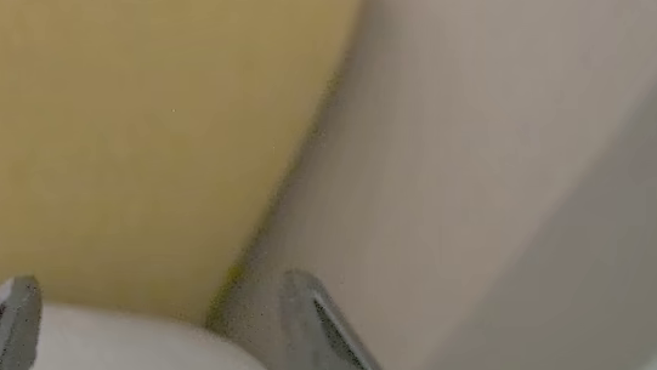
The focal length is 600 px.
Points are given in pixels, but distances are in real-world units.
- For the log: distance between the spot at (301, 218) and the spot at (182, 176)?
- ~11.4 centimeters
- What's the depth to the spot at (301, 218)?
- ~47.6 centimeters
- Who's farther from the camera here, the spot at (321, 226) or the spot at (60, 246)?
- The spot at (321, 226)
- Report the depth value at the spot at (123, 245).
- ~40.3 centimeters
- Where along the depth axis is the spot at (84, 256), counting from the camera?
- ~39.3 centimeters
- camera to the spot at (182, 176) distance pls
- ~39.8 centimeters
